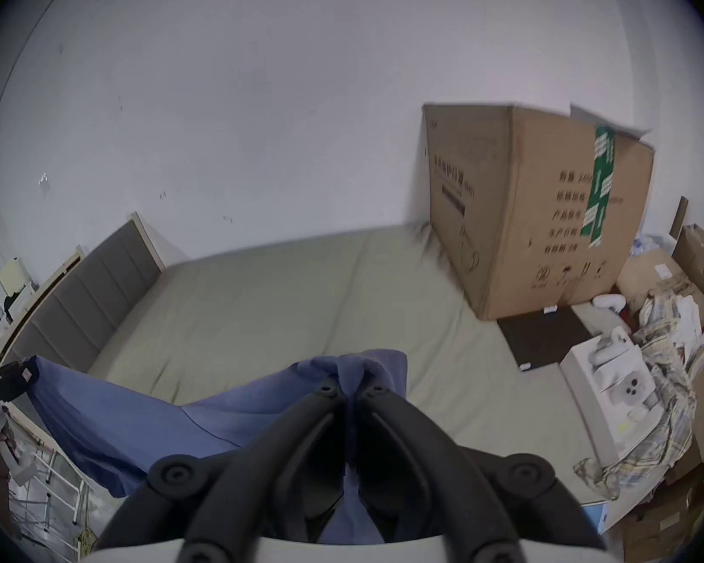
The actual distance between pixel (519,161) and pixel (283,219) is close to 37.4 inches.
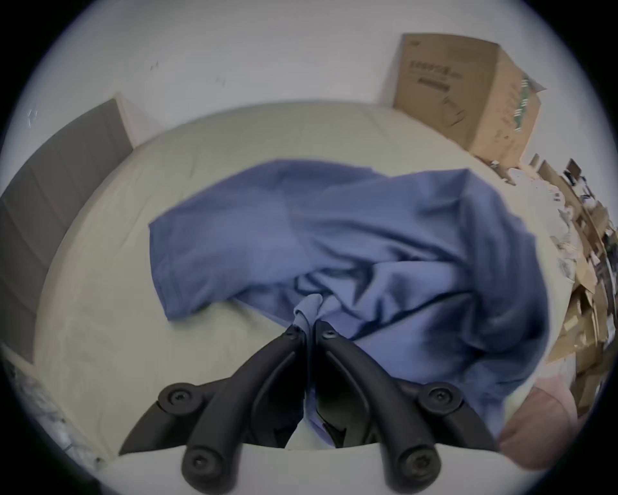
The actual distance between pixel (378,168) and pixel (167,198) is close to 15.5 inches.
